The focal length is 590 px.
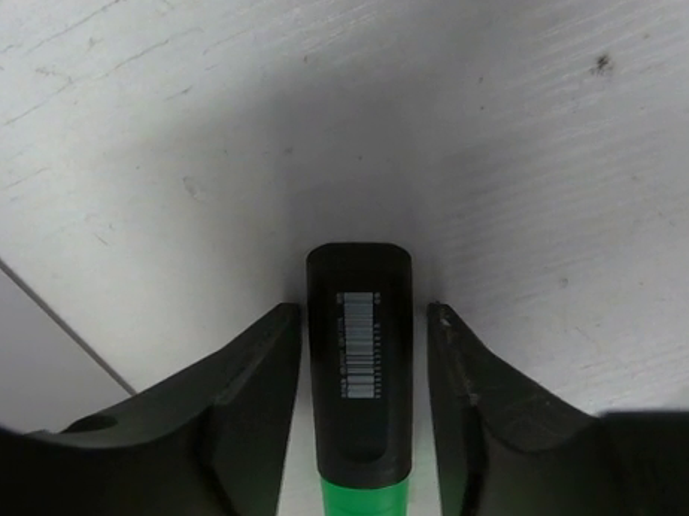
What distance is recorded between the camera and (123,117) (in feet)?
0.402

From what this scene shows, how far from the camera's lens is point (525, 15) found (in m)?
0.105

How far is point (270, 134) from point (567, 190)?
0.065 m

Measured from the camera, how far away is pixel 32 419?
178 mm

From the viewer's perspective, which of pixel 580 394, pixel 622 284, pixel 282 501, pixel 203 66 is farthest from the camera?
pixel 282 501

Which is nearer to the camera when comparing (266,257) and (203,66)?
(203,66)

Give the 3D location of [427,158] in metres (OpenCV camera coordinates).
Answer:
(0.018, -0.021, 0.123)

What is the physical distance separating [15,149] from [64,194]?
0.043ft

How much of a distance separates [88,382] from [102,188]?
0.063 metres

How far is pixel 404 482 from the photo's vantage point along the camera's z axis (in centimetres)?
16.4

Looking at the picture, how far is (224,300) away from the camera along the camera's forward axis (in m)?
0.149

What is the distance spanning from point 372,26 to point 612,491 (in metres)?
0.094

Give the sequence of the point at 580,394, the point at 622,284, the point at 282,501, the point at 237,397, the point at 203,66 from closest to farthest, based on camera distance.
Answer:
the point at 237,397 < the point at 203,66 < the point at 622,284 < the point at 580,394 < the point at 282,501

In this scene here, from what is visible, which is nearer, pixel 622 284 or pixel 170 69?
pixel 170 69

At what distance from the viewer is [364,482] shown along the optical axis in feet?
0.518

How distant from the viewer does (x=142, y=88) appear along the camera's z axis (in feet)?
0.389

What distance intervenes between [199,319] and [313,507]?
8.7 centimetres

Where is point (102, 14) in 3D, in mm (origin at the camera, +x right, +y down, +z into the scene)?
(-45, -46, 111)

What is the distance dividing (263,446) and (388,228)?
55 mm

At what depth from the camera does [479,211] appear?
12.9 centimetres

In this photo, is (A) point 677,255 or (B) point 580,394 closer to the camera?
(A) point 677,255

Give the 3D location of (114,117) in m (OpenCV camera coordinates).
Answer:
(-0.047, -0.029, 0.123)

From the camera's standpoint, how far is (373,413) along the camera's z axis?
14.8 cm
